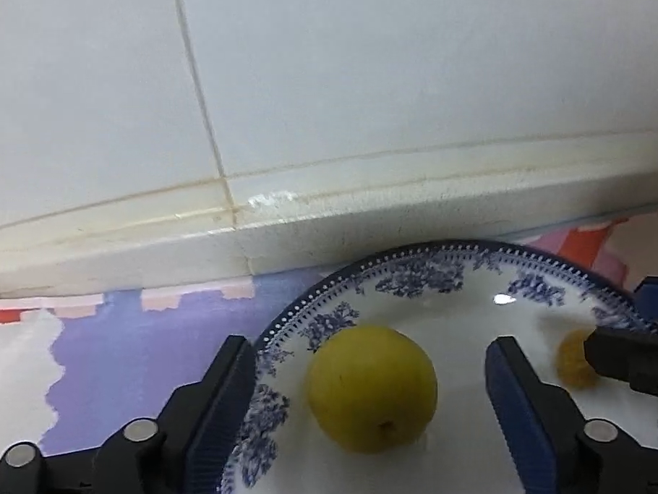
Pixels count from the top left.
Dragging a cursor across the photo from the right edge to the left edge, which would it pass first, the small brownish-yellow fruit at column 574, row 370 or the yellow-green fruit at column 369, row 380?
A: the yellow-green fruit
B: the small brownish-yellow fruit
B
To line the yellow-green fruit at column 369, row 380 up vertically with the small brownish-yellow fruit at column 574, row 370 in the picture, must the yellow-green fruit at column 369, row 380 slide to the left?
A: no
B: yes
A
